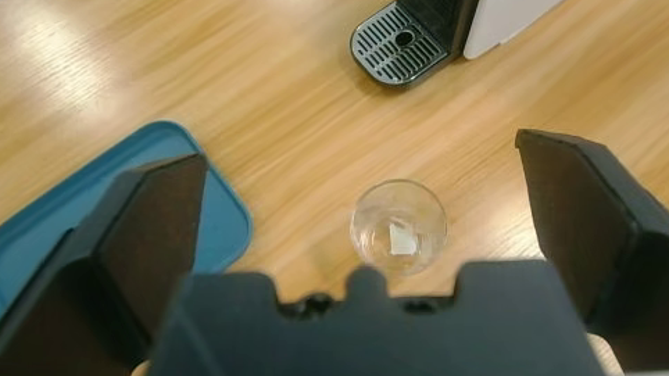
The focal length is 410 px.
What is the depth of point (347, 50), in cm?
44.1
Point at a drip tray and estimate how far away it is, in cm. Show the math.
Position in the image: (392, 46)
Endpoints: (370, 74), (419, 25)
Size in the image = sqrt((419 - 370)^2 + (74 - 25)^2) = 69 px
Real size ≈ 7.3 cm
Depth = focal length * real size / size in the image = 410 * 7.3 / 69 = 43.4 cm
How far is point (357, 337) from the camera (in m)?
0.05
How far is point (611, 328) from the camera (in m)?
0.08
